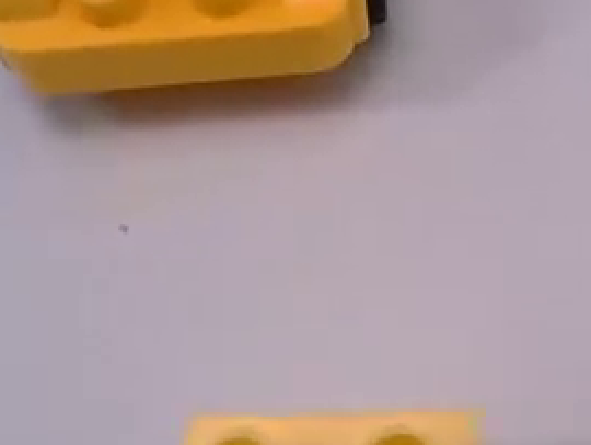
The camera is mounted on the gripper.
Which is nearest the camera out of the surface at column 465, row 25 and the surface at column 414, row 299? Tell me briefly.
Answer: The surface at column 414, row 299 is the nearer one.
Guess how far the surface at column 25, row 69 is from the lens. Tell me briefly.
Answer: About 5.3 inches from the camera.
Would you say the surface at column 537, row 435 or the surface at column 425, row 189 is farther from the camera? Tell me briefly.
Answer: The surface at column 425, row 189, I'd say.
